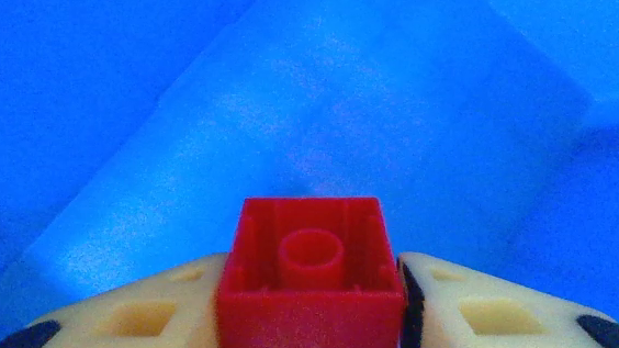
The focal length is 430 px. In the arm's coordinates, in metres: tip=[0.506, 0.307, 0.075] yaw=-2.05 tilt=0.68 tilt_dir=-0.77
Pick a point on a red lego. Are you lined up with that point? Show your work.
Red lego: pixel (311, 299)
Where the gripper would land if lowered vertically: (316, 276)
Error right in the image ≈ -0.006 m
Error up in the image ≈ 0.000 m
Image right, in the arm's axes = (cos(yaw), sin(yaw)) = (cos(-2.05), sin(-2.05)) = (-0.461, -0.887)
Image up, in the arm's axes = (-sin(yaw), cos(yaw)) = (0.887, -0.461)
Move = error right * image right + error up * image up = -0.006 * (-0.461, -0.887) + 0.000 * (0.887, -0.461) = (0.003, 0.005) m
New position = tip + move = (0.506, 0.307) + (0.003, 0.005) = (0.509, 0.312) m
Length of the move = sqrt(0.003^2 + 0.005^2) = 0.006 m
Lined up (within 0.02 m)? 0.006 < 0.02, so yes
